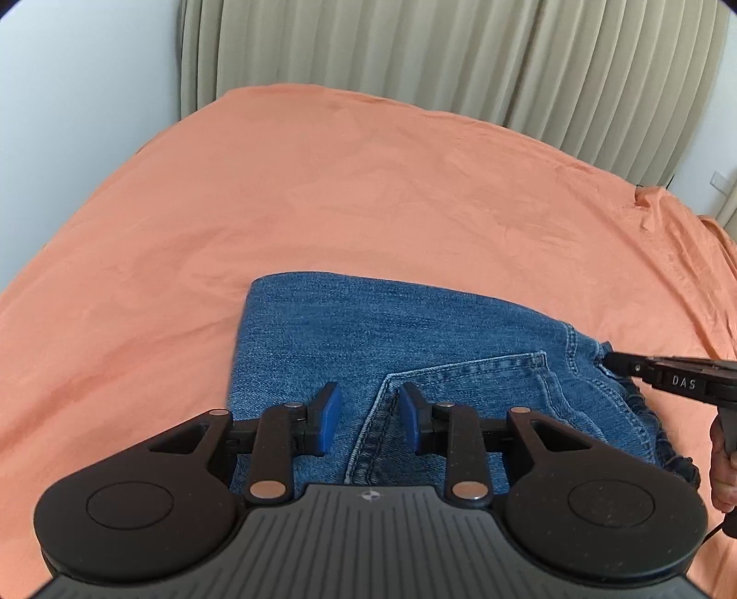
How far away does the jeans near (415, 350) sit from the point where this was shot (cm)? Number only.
17
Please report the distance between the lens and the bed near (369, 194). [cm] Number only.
34
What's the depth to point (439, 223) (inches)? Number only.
13
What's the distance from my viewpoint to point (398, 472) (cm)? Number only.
13
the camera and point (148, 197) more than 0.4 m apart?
no
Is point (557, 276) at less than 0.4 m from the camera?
yes
